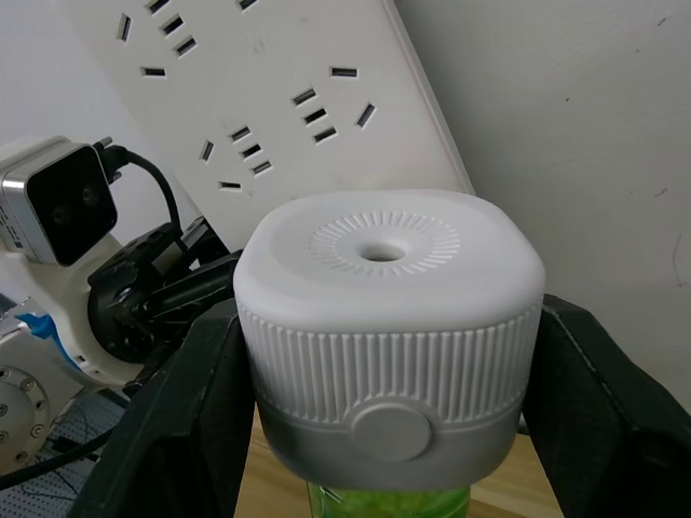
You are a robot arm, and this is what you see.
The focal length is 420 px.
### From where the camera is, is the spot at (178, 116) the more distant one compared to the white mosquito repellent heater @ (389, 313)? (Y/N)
Y.

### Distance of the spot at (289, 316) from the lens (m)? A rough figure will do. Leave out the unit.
0.07

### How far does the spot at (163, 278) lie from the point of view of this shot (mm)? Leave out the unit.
182

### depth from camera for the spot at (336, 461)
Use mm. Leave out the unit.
74

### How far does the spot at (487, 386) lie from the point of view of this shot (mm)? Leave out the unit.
68

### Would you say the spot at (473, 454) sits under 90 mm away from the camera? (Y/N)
Y.

